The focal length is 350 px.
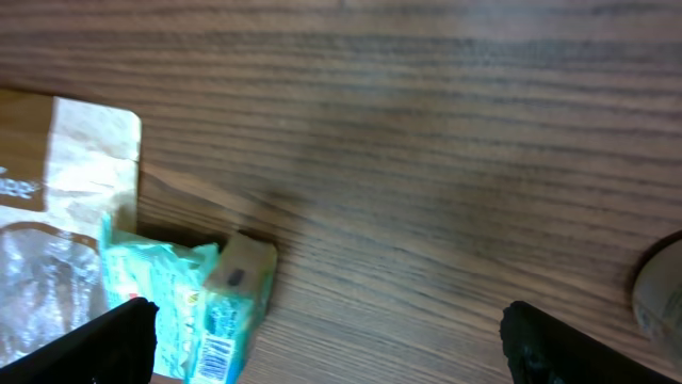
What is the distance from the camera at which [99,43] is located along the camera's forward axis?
18.2 cm

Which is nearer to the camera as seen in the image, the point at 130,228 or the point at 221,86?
the point at 221,86

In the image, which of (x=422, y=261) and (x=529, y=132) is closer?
(x=529, y=132)

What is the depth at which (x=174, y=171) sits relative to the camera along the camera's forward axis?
19.9 cm

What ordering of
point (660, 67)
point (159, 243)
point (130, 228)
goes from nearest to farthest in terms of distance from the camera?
point (660, 67), point (159, 243), point (130, 228)

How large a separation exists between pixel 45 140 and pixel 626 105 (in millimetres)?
282

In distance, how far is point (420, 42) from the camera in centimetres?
14.8

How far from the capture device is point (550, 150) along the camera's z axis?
0.152 m

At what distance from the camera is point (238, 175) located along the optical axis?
19.1 centimetres

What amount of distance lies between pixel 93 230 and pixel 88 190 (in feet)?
0.093

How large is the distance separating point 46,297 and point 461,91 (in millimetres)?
270

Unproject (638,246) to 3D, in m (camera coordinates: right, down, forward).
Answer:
(0.140, 0.026, 0.158)

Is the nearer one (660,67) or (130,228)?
(660,67)

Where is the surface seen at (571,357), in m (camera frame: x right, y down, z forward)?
(0.047, 0.034, 0.069)

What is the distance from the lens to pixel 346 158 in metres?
0.174

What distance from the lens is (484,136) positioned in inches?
6.14

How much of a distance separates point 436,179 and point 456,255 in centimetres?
4.3

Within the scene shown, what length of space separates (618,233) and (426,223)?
0.086 meters

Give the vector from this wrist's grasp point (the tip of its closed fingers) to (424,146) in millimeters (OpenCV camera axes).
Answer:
(41, -56, 69)

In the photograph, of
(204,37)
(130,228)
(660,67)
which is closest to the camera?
(660,67)

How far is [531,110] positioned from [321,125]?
0.310 ft

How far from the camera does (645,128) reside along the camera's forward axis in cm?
14.1

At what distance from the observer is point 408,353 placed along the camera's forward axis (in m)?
0.209

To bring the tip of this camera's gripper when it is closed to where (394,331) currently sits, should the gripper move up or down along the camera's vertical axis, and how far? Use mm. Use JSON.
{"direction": "down", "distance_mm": 49}

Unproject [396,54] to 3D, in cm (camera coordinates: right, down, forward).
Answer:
(2.6, -6.0, 15.2)

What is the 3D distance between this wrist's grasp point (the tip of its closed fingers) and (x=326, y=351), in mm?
145

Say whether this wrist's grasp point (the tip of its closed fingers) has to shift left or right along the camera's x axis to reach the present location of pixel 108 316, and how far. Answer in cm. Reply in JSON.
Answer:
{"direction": "left", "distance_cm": 5.2}
